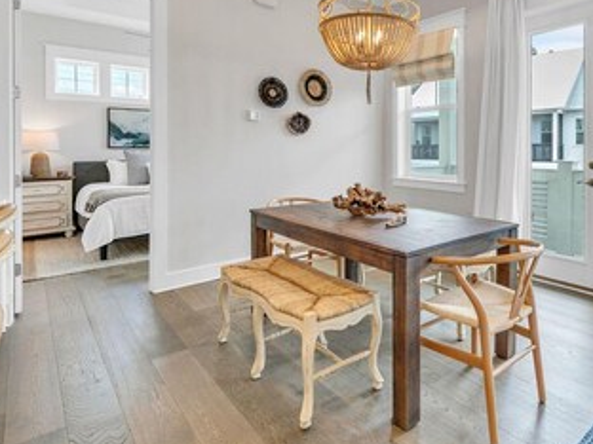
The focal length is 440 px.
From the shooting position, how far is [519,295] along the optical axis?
1.65 meters

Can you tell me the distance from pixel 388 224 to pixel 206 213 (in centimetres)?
199

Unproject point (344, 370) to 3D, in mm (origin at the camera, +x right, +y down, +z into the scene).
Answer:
(278, 724, 2294)

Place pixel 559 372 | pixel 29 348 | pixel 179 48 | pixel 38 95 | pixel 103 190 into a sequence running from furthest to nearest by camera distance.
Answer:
pixel 38 95
pixel 103 190
pixel 179 48
pixel 29 348
pixel 559 372

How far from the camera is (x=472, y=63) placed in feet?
11.5

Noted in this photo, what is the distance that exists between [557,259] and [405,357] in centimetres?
209

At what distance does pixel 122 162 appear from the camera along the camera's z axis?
21.4 ft

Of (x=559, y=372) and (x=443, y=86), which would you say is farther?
(x=443, y=86)

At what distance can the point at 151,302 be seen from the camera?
347 cm

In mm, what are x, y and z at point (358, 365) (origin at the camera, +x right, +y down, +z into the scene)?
(351, 715, 2332)

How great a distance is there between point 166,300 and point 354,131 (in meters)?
2.30

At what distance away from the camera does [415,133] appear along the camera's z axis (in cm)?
433

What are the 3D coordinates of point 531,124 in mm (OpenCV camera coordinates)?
(1895, -784, 3119)

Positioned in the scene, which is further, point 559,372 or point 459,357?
point 559,372

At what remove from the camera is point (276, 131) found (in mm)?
4046

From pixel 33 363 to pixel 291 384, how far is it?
4.44 feet

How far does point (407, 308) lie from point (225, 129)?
8.44 feet

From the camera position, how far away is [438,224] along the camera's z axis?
218 cm

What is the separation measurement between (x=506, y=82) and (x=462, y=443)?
261 cm

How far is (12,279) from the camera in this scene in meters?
3.32

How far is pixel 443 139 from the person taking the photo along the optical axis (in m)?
4.01

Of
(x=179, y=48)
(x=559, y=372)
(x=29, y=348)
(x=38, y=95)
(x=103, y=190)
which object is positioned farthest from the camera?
(x=38, y=95)

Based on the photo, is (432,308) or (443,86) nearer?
(432,308)
